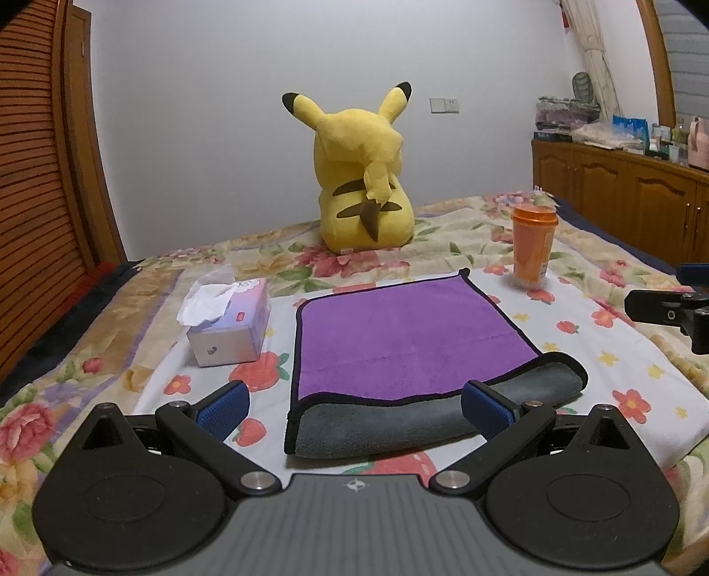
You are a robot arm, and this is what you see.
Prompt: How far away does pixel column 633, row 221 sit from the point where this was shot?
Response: About 1041 millimeters

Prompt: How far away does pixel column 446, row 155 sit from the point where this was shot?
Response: About 1659 millimeters

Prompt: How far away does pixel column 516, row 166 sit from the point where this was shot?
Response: About 1719 millimeters

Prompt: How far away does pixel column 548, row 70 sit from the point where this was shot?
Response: About 1412 millimeters

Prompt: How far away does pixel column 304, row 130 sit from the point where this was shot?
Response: About 1498 millimeters

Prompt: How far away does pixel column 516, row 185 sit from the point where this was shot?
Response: About 1778 millimeters

